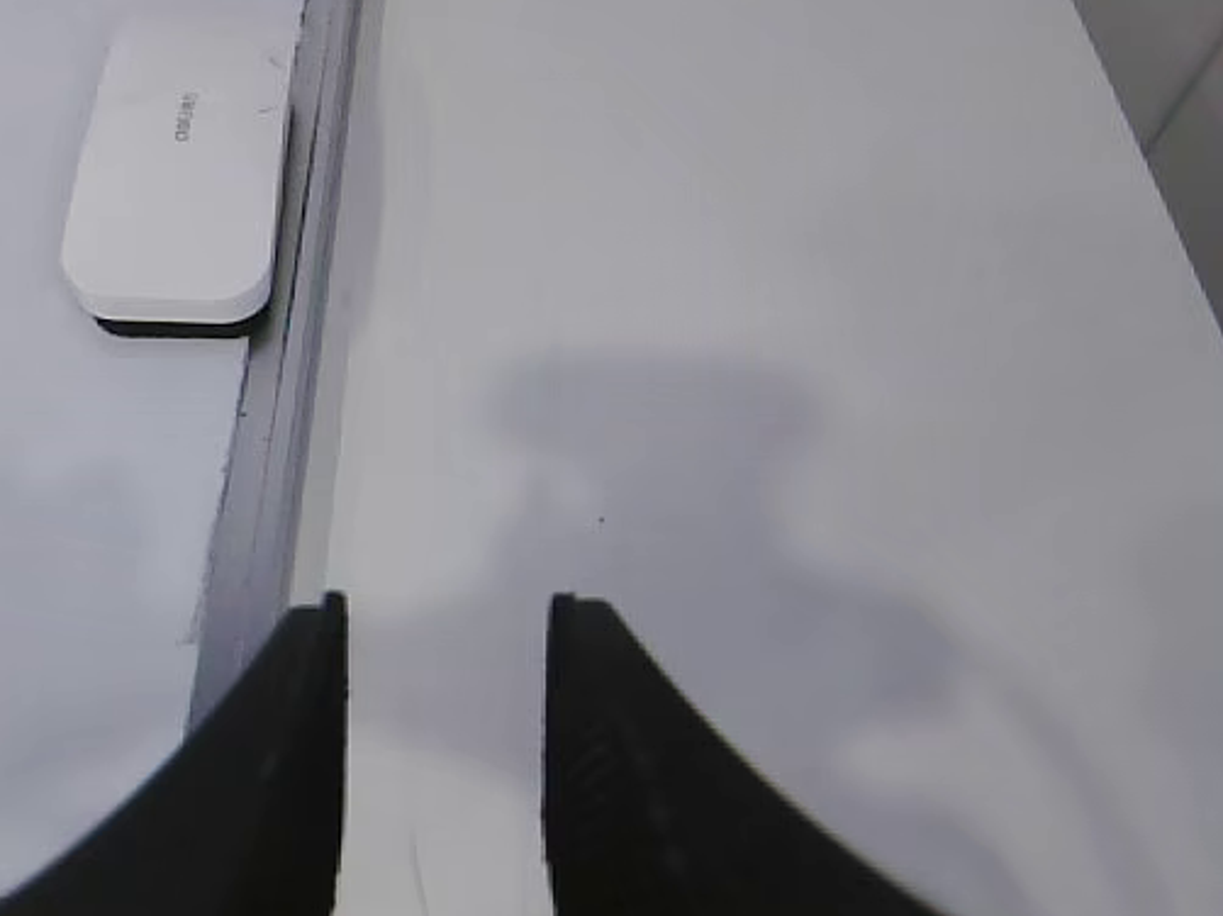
Operator: If you faced the camera, which of your ears, left or right, would be farther from the white eraser?
Robot: Left
Operator: To move the white eraser toward the middle of the image, do I slide it left or right?
Robot: Right
